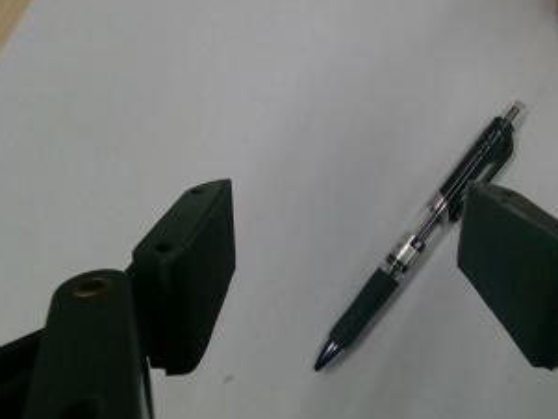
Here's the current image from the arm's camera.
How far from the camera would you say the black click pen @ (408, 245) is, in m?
0.174
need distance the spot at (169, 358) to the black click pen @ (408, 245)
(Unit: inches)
4.8
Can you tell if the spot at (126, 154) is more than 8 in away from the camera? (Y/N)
Y
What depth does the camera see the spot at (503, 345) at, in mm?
159
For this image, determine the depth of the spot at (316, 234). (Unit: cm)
20.0
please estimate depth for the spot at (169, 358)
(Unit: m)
0.080
